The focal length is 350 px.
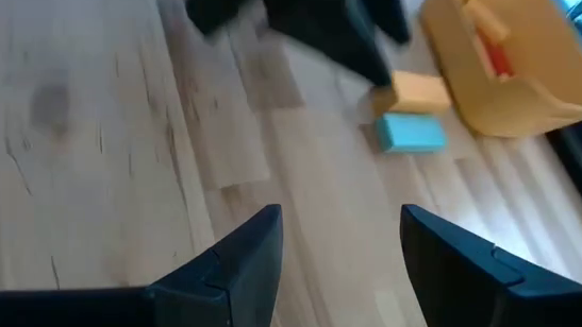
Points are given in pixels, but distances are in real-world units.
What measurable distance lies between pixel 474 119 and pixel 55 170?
32.9 centimetres

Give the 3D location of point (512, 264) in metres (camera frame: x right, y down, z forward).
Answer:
(0.043, 0.020, 0.064)

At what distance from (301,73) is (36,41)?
16.5 cm

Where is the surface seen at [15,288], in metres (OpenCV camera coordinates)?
(-0.114, 0.052, 0.151)

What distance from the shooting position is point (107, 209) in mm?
177

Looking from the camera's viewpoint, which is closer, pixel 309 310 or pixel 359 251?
pixel 309 310

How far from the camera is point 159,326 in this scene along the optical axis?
4.0 centimetres

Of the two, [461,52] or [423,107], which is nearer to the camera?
[423,107]

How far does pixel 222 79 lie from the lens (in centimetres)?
23.8

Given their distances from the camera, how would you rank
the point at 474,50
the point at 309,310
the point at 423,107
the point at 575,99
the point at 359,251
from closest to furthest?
the point at 309,310
the point at 359,251
the point at 423,107
the point at 474,50
the point at 575,99

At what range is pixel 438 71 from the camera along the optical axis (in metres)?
0.354

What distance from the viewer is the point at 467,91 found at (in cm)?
32.1

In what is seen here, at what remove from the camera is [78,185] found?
176 millimetres

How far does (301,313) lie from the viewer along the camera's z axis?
19.4 centimetres

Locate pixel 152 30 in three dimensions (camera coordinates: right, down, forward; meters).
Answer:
(-0.090, -0.088, 0.231)

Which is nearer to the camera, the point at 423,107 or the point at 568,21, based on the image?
the point at 423,107

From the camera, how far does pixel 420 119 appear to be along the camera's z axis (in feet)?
0.926

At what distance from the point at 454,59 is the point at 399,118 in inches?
4.68

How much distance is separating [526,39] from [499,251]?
42.5cm

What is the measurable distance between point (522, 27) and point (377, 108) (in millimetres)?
257

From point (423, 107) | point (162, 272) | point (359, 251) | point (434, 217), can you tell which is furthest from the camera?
point (423, 107)

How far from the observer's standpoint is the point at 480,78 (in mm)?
304

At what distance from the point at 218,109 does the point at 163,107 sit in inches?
1.31
